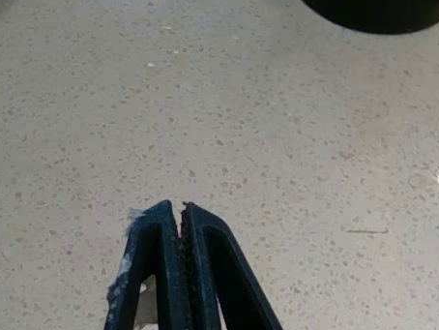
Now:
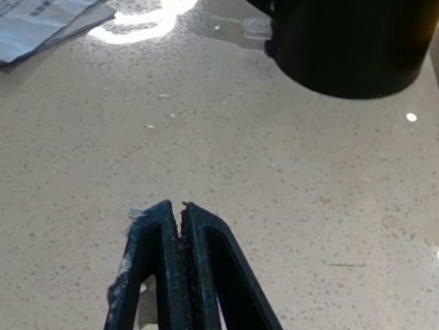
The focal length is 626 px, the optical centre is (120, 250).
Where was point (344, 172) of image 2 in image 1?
[368, 122]
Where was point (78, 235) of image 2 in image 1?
[70, 195]
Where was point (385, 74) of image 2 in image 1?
[418, 5]
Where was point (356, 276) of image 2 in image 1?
[378, 244]
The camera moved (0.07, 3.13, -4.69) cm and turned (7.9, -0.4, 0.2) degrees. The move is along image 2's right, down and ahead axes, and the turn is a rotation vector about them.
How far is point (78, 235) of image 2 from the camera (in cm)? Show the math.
In image 1: (70, 195)
Lens distortion: small
With the camera's turn undone = (70, 195) rotated by (-7.9, 0.4, -0.2) degrees = (74, 282)
Parallax in y = 282 − 235 = 47 px
Pixels from centre = 282 − 250 = 32 px
Depth = (focal length × move down − pixels from centre × move ahead) / parallax = (626 × 3.13 − 32 × (-4.69)) / 47 = (1959.38 − (-150.08)) / 47 = 2109.46 / 47 = 44.9 cm
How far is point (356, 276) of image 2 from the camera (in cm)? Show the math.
In image 1: (378, 244)
Lens distortion: small
With the camera's turn undone = (378, 244) rotated by (-7.9, 0.4, -0.2) degrees = (385, 330)
Parallax in y = 330 − 276 = 54 px
Pixels from centre = 330 − 250 = 80 px
Depth = (focal length × move down − pixels from centre × move ahead) / parallax = (626 × 3.13 − 80 × (-4.69)) / 54 = (1959.38 − (-375.2)) / 54 = 2334.58 / 54 = 43.2 cm
